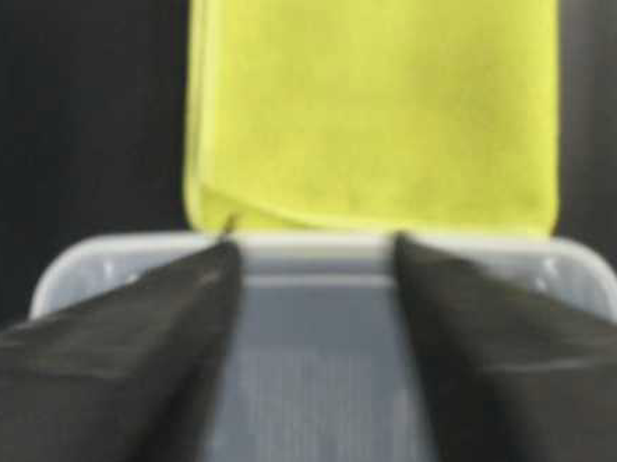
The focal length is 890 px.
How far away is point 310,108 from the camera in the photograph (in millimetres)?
360

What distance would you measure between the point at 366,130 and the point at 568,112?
86mm

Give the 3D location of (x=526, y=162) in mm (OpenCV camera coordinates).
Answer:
(88, -27, 354)

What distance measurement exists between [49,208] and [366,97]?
0.137 metres

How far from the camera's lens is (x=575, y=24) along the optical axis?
14.67 inches

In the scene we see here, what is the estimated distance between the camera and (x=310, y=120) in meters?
0.359

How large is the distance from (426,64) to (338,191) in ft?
0.208

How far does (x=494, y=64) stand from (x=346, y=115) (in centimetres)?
6.4

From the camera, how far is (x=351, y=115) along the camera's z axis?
358 mm

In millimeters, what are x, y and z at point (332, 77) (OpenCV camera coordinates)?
(10, -63, 361)

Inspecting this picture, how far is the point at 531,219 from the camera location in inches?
13.89

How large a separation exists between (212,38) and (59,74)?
0.067 metres

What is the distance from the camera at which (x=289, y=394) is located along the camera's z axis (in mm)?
358

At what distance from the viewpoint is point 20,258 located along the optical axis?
0.366 metres

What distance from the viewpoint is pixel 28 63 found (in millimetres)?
379

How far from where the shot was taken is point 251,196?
1.171 ft

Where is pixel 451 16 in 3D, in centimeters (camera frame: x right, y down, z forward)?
(5.9, -8.8, 36.1)
